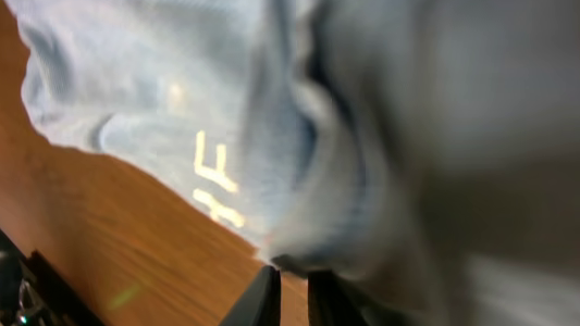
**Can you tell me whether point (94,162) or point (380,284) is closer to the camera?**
point (380,284)

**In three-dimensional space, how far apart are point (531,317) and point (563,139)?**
about 5.2 cm

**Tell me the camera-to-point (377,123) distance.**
about 10.2 cm

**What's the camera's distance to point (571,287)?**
about 9.1 cm

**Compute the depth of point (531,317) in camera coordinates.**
about 9.9 cm

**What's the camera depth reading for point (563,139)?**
about 8.0 cm

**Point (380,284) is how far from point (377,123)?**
about 5.5 cm

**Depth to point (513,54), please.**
about 8.0 cm

